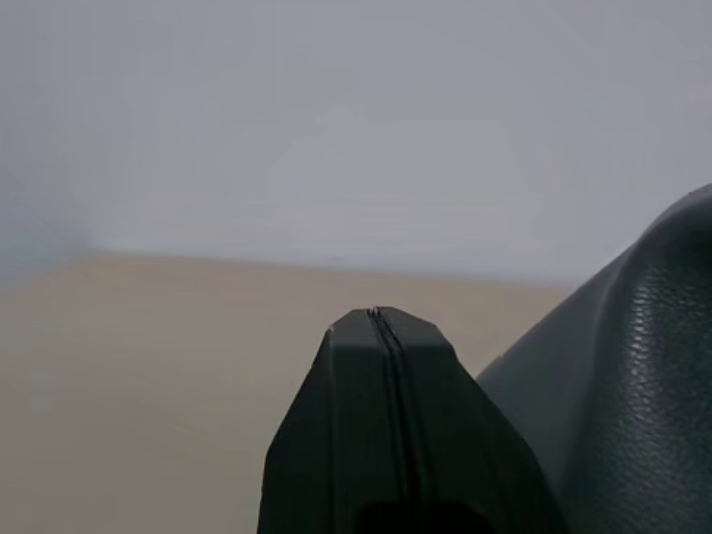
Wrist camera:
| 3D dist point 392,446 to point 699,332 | 48 millimeters |
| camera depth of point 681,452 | 76 millimeters |
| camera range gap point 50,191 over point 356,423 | 718 millimeters |
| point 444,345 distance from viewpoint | 80 millimeters |
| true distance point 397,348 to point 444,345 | 7 millimeters |
